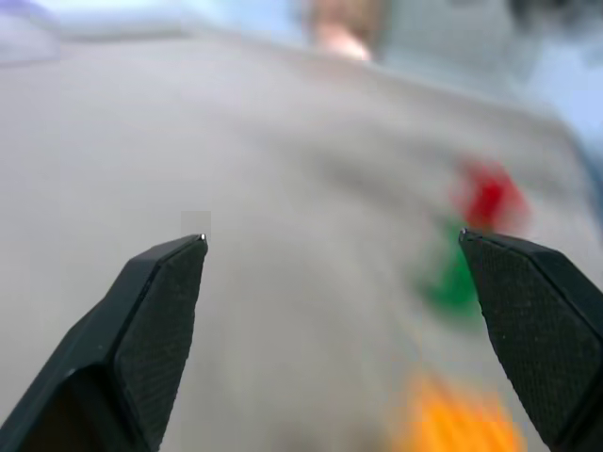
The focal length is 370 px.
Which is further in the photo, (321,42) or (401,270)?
(321,42)

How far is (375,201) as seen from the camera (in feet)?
0.907

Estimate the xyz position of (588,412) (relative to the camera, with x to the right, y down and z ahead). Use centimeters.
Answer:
(4.7, 3.1, 6.1)

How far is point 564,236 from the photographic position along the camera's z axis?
0.897ft

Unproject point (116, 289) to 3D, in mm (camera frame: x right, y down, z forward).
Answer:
(-34, 12, 68)

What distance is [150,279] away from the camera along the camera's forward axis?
7.1cm

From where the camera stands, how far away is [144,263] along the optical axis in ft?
0.248

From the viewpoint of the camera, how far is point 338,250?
22.7cm

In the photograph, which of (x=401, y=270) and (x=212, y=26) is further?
(x=212, y=26)

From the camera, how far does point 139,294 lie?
0.067 meters

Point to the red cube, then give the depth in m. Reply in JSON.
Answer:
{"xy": [489, 197], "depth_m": 0.242}

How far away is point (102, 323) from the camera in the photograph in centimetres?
6.2

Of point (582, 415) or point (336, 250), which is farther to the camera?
point (336, 250)

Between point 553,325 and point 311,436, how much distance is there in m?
0.095

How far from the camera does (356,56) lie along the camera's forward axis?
0.722 metres

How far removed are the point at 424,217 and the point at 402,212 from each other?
1.6 centimetres
